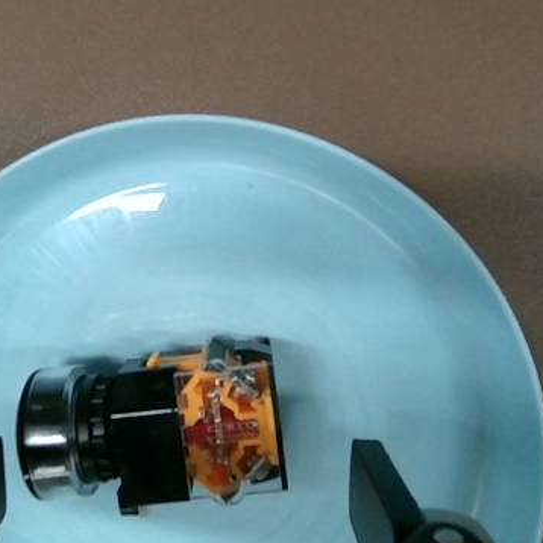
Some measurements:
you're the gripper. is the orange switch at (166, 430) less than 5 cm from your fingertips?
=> yes
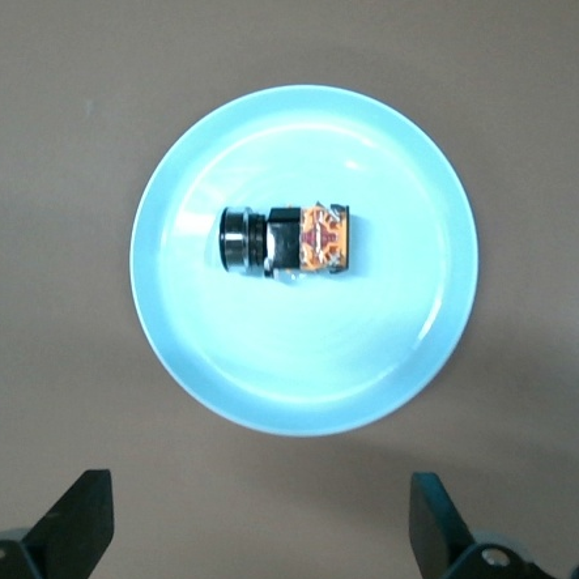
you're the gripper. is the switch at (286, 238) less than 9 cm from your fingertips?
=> no
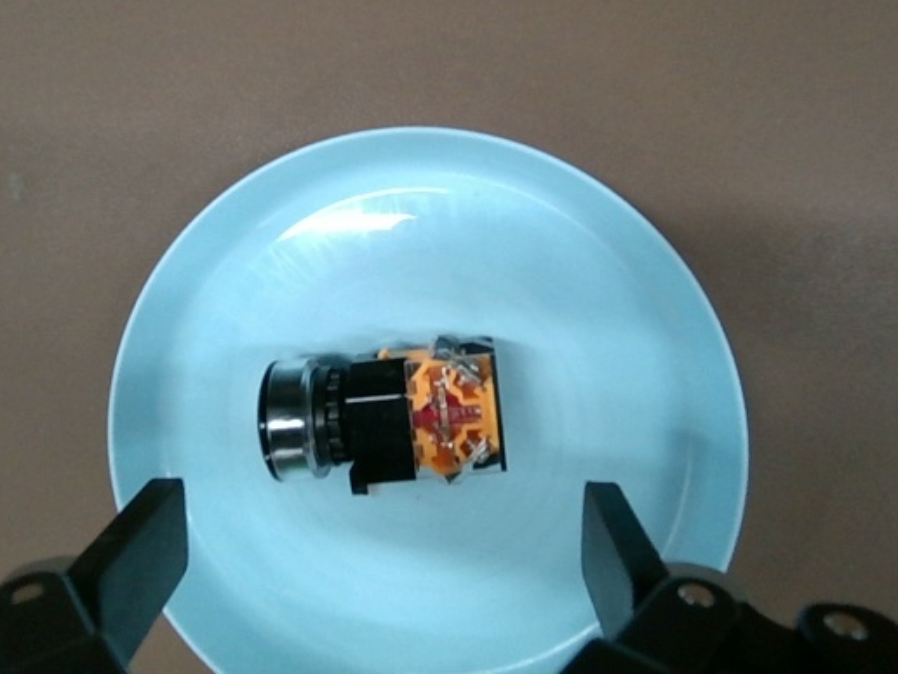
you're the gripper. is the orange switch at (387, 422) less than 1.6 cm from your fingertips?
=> no
